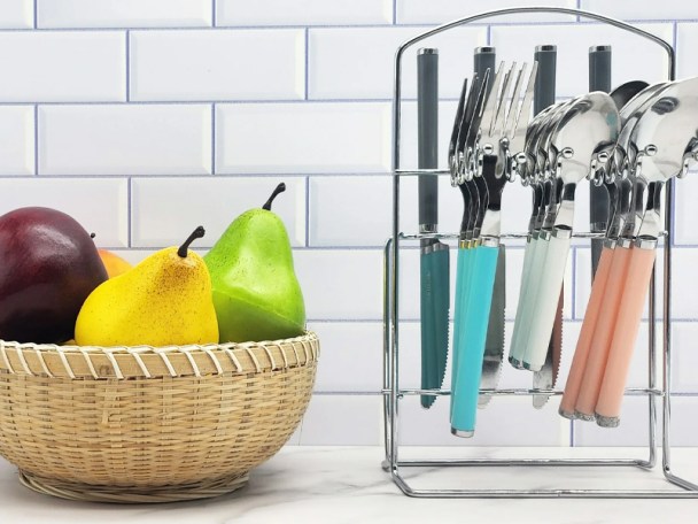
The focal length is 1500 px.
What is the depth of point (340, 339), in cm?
95.8
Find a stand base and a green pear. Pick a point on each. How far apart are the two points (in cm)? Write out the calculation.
Stand base: at (544, 493), depth ≈ 80.2 cm
Green pear: at (256, 279), depth ≈ 83.2 cm
Offset in the image plane ≈ 19.6 cm
Depth offset = 83.2 - 80.2 = 3.0 cm
Distance = √(offset in the image plane² + depth offset²) = √(19.6² + 3.0²) = 19.8 cm
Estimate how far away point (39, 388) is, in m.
0.763
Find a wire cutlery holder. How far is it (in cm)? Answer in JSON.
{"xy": [654, 341], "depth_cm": 88.2}
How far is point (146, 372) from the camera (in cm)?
75.8
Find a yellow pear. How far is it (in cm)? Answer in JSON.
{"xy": [153, 303], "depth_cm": 77.4}
